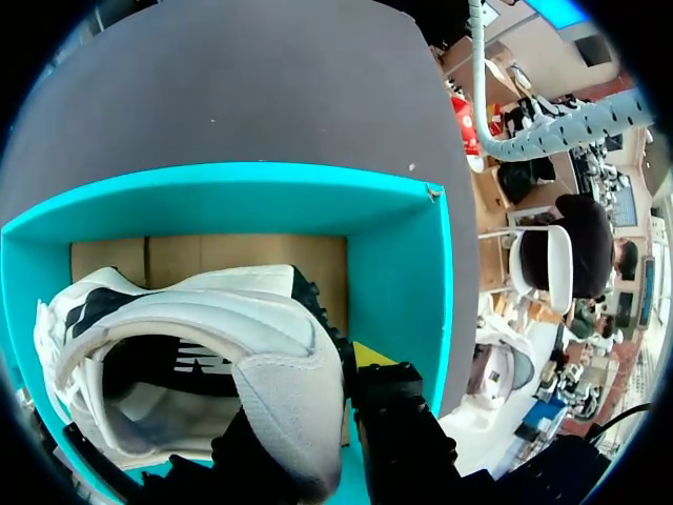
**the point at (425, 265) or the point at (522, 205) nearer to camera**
point at (425, 265)

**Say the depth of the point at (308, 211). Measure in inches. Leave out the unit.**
5.1

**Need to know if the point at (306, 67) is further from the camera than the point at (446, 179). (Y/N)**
N

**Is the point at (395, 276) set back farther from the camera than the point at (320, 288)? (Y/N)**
N

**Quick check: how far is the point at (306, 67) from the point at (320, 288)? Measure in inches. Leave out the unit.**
11.6

